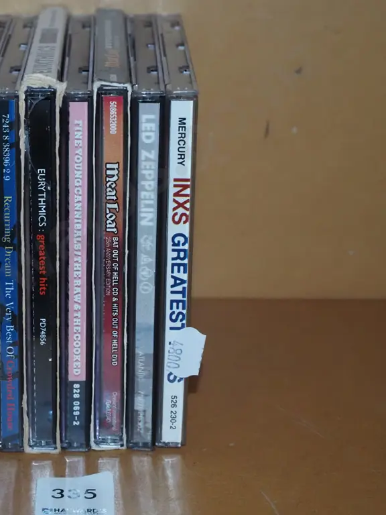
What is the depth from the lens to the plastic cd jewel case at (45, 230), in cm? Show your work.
Edge pixels: (45, 8), (34, 452)
Actual size across the line of sight ≈ 16.7 cm
Size in pixels = √((45 − 34)² + (452 − 8)²) = 444 px
Focal length ≈ 1310 px
Depth = focal length × actual size ÷ size in pixels = 1310 × 16.7 ÷ 444 = 49.3 cm
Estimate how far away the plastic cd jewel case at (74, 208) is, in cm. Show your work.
Edge pixels: (76, 16), (74, 449)
Actual size across the line of sight ≈ 16.3 cm
Size in pixels = √((76 − 74)² + (449 − 16)²) = 433 px
Depth = focal length × actual size ÷ size in pixels = 1310 × 16.3 ÷ 433 = 49.3 cm
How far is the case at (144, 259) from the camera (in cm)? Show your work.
Edge pixels: (146, 16), (141, 449)
Actual size across the line of sight ≈ 16.4 cm
Size in pixels = √((146 − 141)² + (449 − 16)²) = 433 px
Depth = focal length × actual size ÷ size in pixels = 1310 × 16.4 ÷ 433 = 49.6 cm
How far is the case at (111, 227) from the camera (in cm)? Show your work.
Edge pixels: (111, 8), (111, 450)
Actual size across the line of sight ≈ 16.7 cm
Size in pixels = 450 − 8 = 442 px
Depth = focal length × actual size ÷ size in pixels = 1310 × 16.7 ÷ 442 = 49.5 cm
